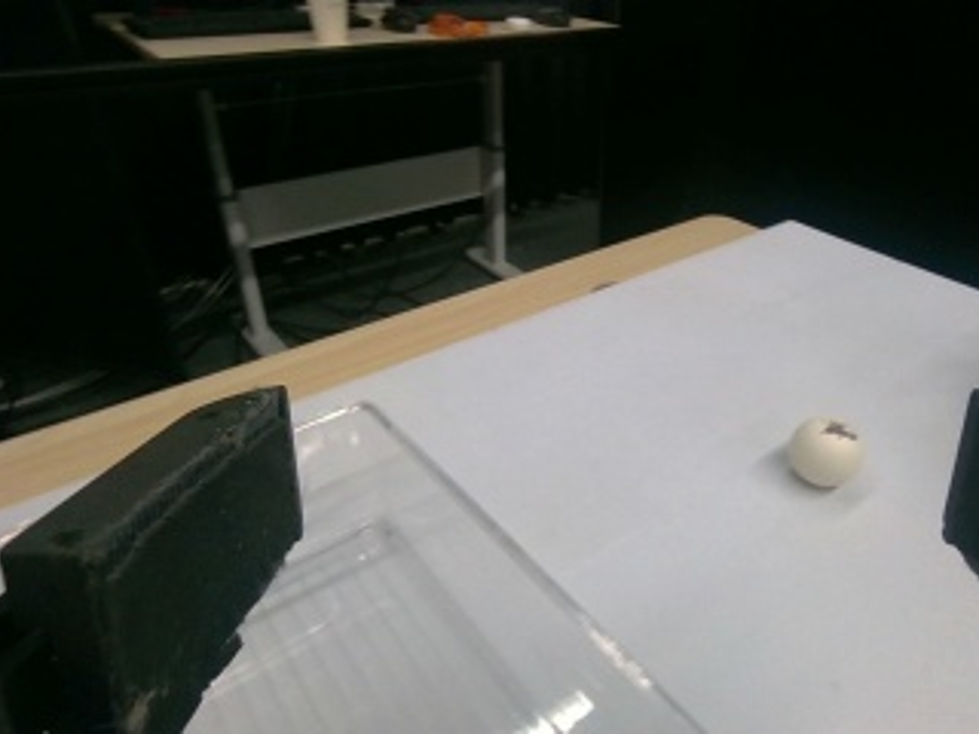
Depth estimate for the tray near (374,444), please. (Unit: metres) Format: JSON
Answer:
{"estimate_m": 0.326}
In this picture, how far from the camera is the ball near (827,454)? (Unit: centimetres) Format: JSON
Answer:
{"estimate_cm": 36.5}
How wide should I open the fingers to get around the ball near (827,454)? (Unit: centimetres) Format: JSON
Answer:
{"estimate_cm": 4.1}
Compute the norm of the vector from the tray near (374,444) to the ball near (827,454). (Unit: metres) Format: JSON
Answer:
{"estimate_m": 0.241}
